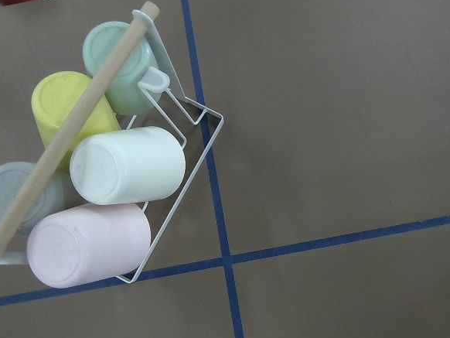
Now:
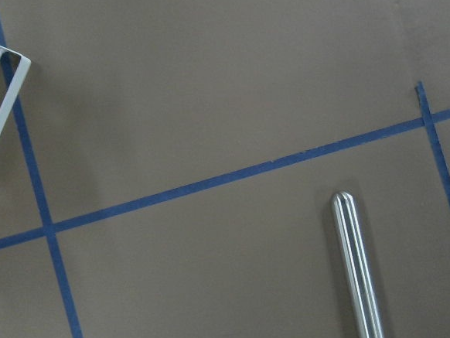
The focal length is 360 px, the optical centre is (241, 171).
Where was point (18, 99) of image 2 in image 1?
[211, 149]
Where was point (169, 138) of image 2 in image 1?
[333, 193]
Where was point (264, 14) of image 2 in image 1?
[415, 101]
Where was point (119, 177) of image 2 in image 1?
[289, 222]
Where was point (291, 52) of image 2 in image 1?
[438, 133]
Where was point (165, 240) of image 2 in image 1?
[326, 280]
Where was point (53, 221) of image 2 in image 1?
[231, 253]
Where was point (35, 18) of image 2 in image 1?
[232, 89]
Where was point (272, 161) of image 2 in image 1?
[421, 221]
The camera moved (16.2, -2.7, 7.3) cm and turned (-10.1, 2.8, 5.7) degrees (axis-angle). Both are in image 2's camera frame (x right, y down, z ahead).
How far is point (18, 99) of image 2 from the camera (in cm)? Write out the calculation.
Match in image 1: (211, 149)
Lens distortion: small
With the camera's turn undone = (211, 149) rotated by (10.1, -2.8, -5.7) degrees = (187, 88)
Shift in x = 187 - 18 = 169 px
Pixels from centre = 187 - 241 = -54 px
Depth = (focal length * move right - pixels from centre * move ahead) / shift = (360 * 16.2 - (-54) * 7.3) / 169 = (5832 - (-394.2)) / 169 = 6226.2 / 169 = 36.8 cm
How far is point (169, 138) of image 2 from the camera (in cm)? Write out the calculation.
Match in image 1: (333, 193)
Lens distortion: small
With the camera's turn undone = (333, 193) rotated by (10.1, -2.8, -5.7) degrees = (314, 121)
Shift in x = 314 - 169 = 145 px
Pixels from centre = 314 - 241 = 73 px
Depth = (focal length * move right - pixels from centre * move ahead) / shift = (360 * 16.2 - 73 * 7.3) / 145 = (5832 - 532.9) / 145 = 5299.1 / 145 = 36.5 cm
